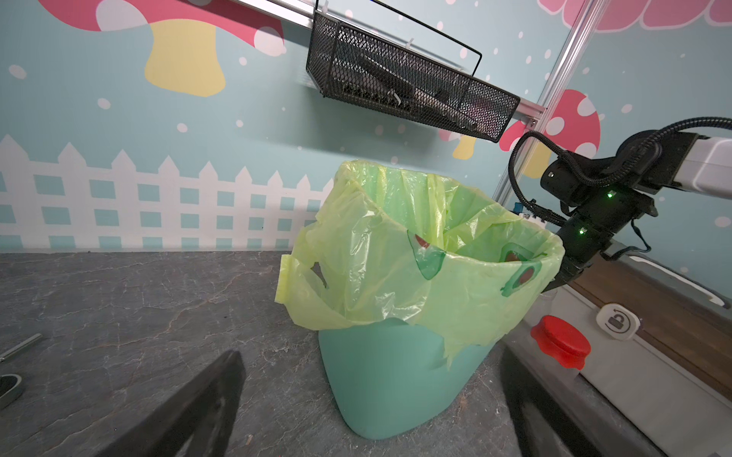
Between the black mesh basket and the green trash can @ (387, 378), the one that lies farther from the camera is the black mesh basket.
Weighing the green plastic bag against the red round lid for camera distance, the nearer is the green plastic bag.
